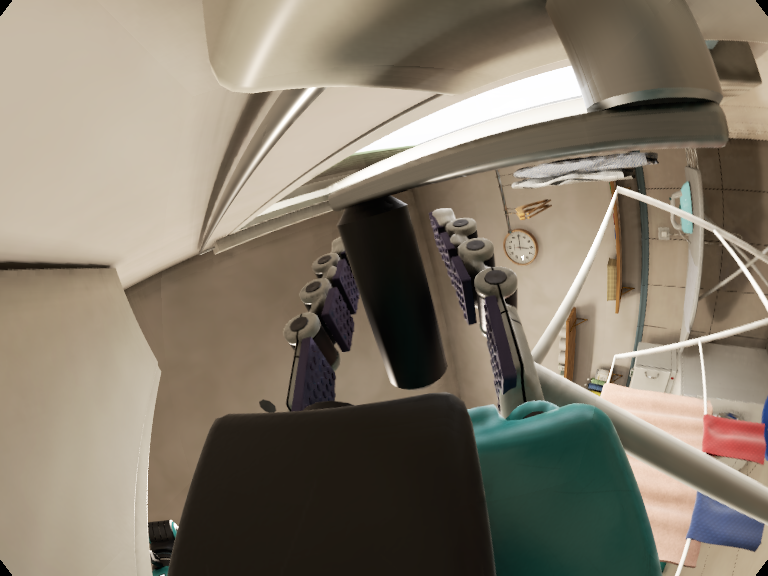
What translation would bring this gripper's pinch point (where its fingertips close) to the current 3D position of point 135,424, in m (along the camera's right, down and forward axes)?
(-0.278, 0.167, 0.050)

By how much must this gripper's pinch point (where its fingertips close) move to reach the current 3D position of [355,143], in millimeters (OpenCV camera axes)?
(-37, -138, 129)

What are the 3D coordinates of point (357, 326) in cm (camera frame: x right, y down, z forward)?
(-22.8, 33.1, 241.7)

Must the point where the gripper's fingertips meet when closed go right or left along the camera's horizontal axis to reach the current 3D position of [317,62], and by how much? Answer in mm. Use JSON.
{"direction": "left", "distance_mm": 18}

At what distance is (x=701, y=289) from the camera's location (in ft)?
3.339

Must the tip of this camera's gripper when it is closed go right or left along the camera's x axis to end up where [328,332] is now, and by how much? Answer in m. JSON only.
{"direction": "left", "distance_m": 0.030}

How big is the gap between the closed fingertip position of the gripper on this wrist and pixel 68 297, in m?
0.324

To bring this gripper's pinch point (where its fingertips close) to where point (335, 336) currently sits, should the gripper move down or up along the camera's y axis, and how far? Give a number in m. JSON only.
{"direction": "down", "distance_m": 0.037}

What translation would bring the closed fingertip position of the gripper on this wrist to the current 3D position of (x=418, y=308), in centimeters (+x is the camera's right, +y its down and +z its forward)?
(0.3, 2.4, -6.6)

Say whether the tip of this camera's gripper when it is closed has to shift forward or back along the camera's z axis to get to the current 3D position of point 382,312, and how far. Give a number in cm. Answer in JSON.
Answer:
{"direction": "back", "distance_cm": 6.6}

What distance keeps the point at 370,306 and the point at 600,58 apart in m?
0.079

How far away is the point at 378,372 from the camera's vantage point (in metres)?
2.597

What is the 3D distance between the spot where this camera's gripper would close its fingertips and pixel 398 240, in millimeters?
72

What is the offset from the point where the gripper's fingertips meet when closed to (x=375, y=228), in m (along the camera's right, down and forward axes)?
(-0.009, 0.002, -0.075)

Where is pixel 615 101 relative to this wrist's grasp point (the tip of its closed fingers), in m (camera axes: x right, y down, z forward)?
(0.022, -0.005, -0.127)

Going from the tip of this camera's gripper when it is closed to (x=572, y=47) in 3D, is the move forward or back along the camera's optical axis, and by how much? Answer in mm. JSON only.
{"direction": "back", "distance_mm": 126}

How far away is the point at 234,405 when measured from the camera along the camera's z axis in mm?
1763

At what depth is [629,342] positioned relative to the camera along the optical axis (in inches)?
62.63
